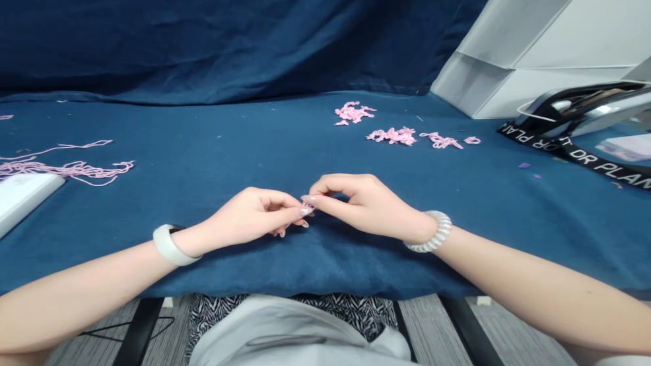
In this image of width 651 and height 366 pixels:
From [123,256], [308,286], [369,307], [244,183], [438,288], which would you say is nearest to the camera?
[123,256]

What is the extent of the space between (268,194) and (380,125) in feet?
1.339

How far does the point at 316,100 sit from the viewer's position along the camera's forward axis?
627mm

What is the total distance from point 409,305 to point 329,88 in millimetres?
1108

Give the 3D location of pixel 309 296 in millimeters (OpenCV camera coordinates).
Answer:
(-30, 275, 366)

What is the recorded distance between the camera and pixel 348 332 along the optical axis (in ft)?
0.983

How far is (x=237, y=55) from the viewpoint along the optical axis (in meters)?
0.483

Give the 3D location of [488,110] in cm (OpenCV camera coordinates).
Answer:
(35.5, -21.4, 56.1)

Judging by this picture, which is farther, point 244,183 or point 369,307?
point 369,307

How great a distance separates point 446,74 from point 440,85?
3.3cm

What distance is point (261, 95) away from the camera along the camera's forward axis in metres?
0.581

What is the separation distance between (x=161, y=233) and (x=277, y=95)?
0.622 metres

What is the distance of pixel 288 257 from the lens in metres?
0.236

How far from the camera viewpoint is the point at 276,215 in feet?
0.674

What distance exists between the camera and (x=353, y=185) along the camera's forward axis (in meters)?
0.207

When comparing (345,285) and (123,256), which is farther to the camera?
(345,285)

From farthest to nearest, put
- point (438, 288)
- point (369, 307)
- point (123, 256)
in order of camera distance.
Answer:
point (369, 307) → point (438, 288) → point (123, 256)

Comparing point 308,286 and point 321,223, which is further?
point 321,223

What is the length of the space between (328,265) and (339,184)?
123 mm

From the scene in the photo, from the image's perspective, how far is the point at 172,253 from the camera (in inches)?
6.56

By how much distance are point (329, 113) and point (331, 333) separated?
57.9 centimetres

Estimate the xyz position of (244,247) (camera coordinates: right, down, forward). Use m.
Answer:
(-0.097, 0.104, 0.232)

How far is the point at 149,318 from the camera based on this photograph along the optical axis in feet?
0.835
